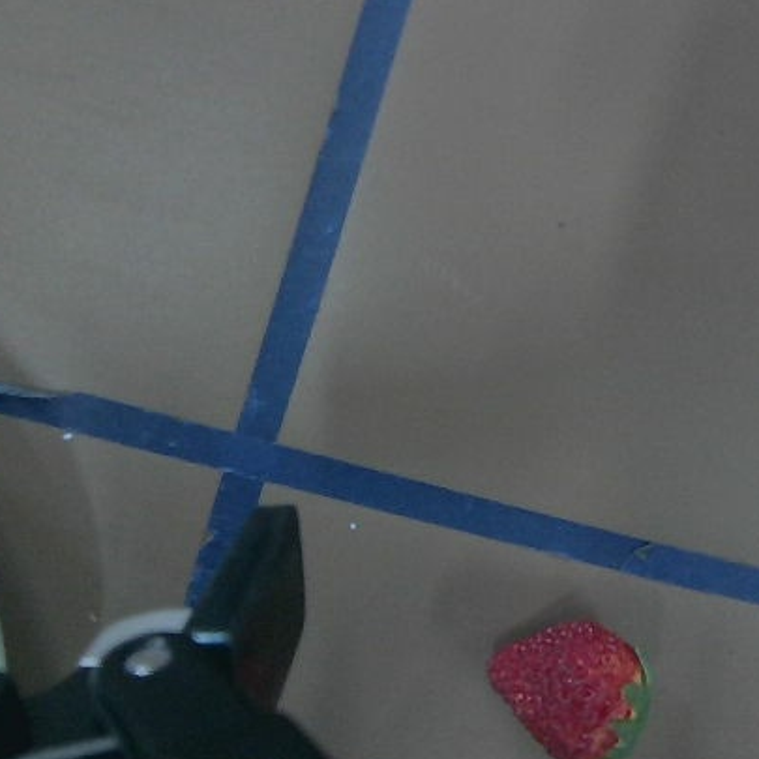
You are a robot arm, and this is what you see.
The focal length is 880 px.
1. How big is the sideways gap from the hand to the red strawberry, and which way? In centimetres, please.
right 0.5
2. Estimate how much forward motion is left before the fingertips draw even with the red strawberry. In centimetres, please. Digits only.
3.5
3. Given the wrist camera frame, should the end effector be moved up or down to point directly at the red strawberry?
down
